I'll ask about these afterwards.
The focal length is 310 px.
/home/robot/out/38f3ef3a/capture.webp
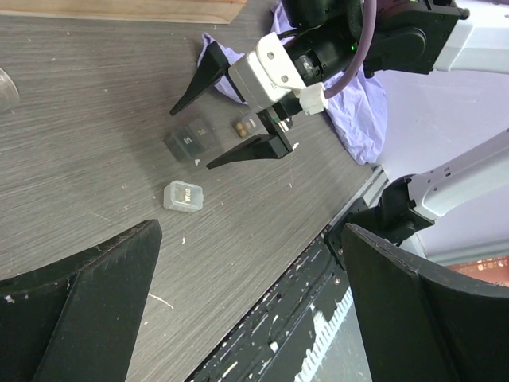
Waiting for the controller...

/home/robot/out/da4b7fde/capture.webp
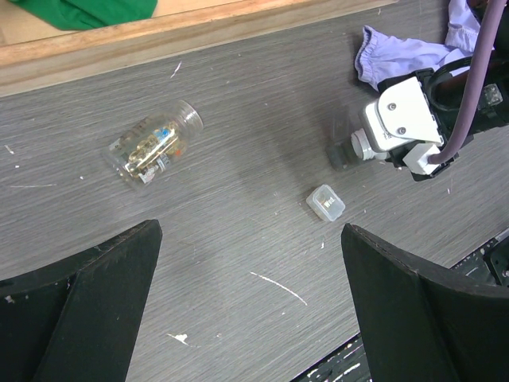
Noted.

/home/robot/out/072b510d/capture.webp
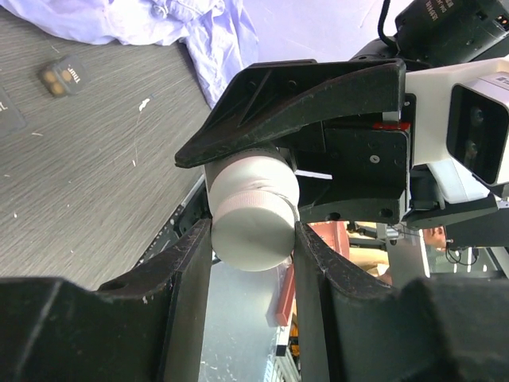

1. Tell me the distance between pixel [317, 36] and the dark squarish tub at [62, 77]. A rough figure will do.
0.52 metres
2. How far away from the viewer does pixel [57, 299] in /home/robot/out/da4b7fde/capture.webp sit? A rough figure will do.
0.07 metres
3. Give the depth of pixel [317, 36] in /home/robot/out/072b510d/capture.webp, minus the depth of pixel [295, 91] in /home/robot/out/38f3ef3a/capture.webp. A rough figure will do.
0.40 metres
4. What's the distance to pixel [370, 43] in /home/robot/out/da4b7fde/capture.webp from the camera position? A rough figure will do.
0.43 metres
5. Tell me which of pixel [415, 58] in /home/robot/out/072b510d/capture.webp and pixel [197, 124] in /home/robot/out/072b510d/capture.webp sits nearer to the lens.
Pixel [415, 58] in /home/robot/out/072b510d/capture.webp
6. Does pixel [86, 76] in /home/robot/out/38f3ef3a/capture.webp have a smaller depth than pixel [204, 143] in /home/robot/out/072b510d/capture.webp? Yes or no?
No
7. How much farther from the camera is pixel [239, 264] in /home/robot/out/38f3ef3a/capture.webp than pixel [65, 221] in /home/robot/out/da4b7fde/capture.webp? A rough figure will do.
0.10 metres
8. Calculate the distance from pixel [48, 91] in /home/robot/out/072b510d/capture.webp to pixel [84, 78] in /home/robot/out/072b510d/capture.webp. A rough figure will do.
0.04 metres
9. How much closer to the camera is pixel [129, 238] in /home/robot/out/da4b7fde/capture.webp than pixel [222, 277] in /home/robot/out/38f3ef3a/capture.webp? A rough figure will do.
0.25 metres
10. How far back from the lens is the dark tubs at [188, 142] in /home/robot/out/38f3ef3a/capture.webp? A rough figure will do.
0.37 metres
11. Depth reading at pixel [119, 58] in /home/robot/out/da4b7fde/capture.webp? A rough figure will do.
0.32 metres
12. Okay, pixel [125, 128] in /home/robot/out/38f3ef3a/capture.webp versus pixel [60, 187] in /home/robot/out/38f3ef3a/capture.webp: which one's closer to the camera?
Pixel [60, 187] in /home/robot/out/38f3ef3a/capture.webp
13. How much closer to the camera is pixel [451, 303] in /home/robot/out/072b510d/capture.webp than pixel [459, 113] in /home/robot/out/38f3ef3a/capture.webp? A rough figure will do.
0.67 metres
